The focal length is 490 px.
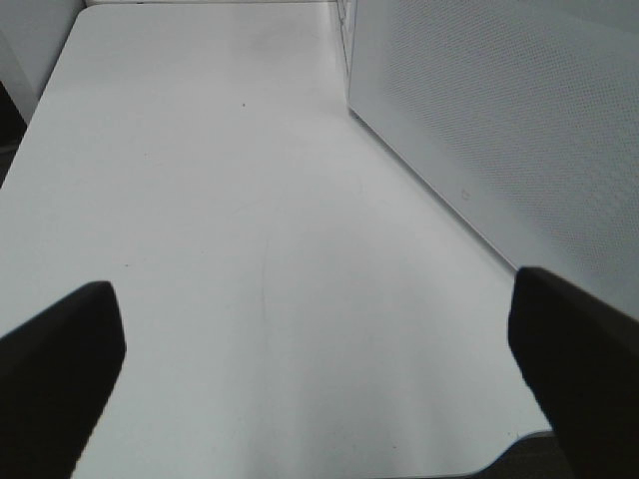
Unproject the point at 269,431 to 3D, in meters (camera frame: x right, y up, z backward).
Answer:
(-0.033, -0.144, -0.334)

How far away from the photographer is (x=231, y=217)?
44.8 centimetres

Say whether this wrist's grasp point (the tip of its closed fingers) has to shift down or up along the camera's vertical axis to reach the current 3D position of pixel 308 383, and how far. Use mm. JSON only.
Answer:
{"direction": "down", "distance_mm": 87}

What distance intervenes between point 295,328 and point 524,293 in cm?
28.1

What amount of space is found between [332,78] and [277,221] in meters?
0.219

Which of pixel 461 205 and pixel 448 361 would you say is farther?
pixel 461 205

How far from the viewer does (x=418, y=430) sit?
33.5 cm

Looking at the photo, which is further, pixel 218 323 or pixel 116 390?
pixel 218 323

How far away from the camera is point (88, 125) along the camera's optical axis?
20.60 inches

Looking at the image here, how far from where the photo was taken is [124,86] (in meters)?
0.564

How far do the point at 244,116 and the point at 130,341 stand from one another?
0.876 ft

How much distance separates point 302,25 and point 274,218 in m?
0.320

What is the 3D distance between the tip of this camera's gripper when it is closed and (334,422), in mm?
243

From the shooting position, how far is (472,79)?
0.357 meters

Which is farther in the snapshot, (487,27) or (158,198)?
(158,198)

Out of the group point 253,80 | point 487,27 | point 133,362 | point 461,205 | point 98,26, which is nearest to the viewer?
point 487,27

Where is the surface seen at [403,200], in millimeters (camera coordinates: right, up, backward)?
(81, 16, -462)

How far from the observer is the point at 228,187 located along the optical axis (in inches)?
18.53

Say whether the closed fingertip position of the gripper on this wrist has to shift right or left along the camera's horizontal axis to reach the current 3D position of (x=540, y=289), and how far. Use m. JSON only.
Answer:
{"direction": "right", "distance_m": 0.049}

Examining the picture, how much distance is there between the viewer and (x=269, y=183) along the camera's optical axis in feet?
1.557

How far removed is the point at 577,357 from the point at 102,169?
1.550 ft

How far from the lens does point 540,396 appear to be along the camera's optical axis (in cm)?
11.2

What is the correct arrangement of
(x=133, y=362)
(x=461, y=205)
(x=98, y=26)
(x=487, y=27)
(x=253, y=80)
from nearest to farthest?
1. (x=487, y=27)
2. (x=133, y=362)
3. (x=461, y=205)
4. (x=253, y=80)
5. (x=98, y=26)

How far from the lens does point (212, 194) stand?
1.526ft

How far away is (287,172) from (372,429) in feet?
0.818

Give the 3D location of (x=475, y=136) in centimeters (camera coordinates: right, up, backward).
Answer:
(12.0, 6.2, -37.7)

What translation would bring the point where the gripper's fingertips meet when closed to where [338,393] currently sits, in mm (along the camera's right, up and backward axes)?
(15, -93, -230)
